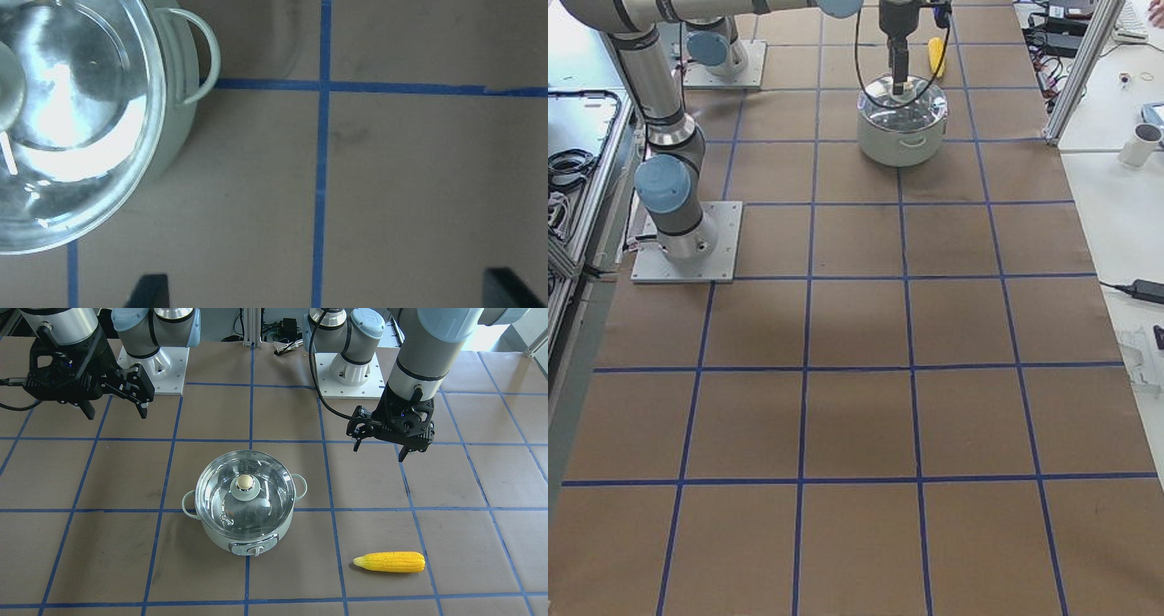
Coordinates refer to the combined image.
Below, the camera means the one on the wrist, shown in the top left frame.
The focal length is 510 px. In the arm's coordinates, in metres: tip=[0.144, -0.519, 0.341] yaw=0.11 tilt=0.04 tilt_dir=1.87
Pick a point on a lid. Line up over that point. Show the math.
Lid: at (48, 79)
Where the gripper would land: (300, 131)
Gap right in the image ≈ -0.205 m
Gap up in the image ≈ 0.058 m
Image right, in the arm's axes = (cos(yaw), sin(yaw)) = (cos(0.11), sin(0.11)) = (0.994, 0.110)
Image up, in the arm's axes = (-sin(yaw), cos(yaw)) = (-0.110, 0.994)
Move = gap right × image right + gap up × image up = -0.205 × (0.994, 0.110) + 0.058 × (-0.110, 0.994) = (-0.210, 0.035) m
Goal = tip + move = (0.144, -0.519) + (-0.210, 0.035) = (-0.066, -0.484) m
Length of the move = √((-0.210)² + 0.035²) = 0.213 m
Lined up already (within 0.02 m)? 0.213 ≥ 0.02, so no
